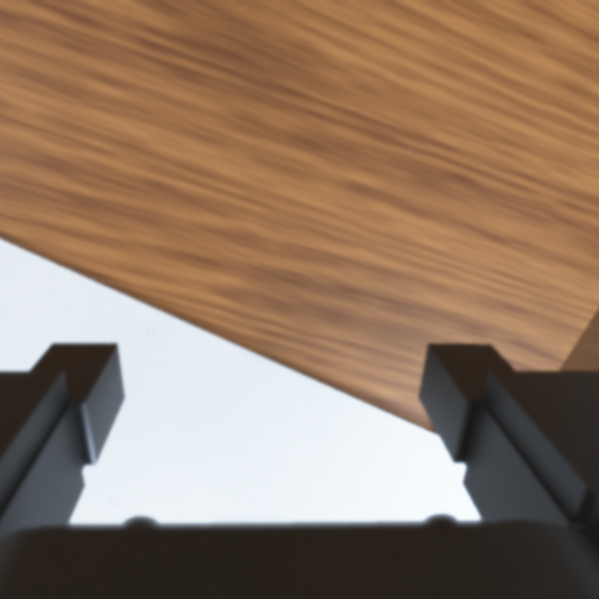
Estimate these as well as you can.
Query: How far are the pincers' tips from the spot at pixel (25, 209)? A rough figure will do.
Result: 9 centimetres
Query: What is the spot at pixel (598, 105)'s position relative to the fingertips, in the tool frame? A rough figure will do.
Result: right: 9 centimetres, up: 6 centimetres and forward: 5 centimetres
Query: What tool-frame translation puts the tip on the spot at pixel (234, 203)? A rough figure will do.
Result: left: 1 centimetre, up: 3 centimetres and forward: 4 centimetres
